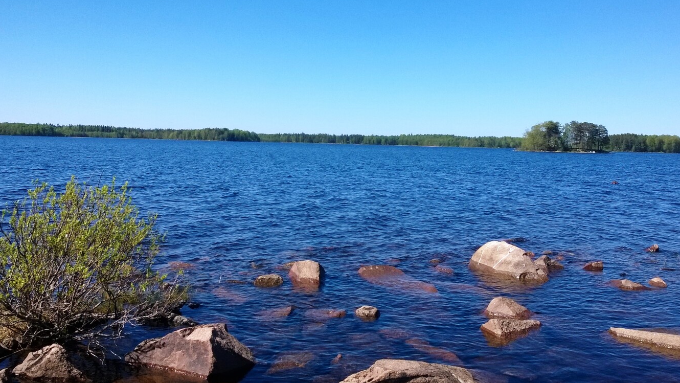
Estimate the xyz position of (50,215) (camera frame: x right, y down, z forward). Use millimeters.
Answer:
(-8243, 676, 13675)

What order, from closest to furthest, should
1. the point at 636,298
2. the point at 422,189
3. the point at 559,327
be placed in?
the point at 559,327 < the point at 636,298 < the point at 422,189

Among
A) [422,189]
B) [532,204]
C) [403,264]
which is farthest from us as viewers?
[422,189]

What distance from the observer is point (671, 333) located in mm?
16839

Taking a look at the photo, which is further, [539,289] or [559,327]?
[539,289]

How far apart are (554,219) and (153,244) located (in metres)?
35.5

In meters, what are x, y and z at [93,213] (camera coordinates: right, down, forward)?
(-7.32, 0.68, 14.29)

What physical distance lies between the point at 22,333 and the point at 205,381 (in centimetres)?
565

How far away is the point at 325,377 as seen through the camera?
13085 millimetres

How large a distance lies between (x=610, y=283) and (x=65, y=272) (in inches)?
897

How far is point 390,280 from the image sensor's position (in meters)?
22.5

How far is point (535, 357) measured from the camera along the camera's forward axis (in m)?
14.7

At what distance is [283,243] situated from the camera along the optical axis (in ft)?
96.2

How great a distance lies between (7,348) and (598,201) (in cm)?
5542

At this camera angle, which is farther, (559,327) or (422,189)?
(422,189)

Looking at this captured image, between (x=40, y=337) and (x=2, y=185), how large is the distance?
1663 inches

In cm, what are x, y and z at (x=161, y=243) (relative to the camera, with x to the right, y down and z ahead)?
(-946, 274, 2539)

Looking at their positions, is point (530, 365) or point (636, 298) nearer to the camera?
point (530, 365)

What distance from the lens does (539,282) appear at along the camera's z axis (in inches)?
904

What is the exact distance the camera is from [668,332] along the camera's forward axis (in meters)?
16.9

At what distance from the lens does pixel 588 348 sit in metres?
15.5

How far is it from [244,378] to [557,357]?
31.1ft

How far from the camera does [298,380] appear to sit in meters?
12.9
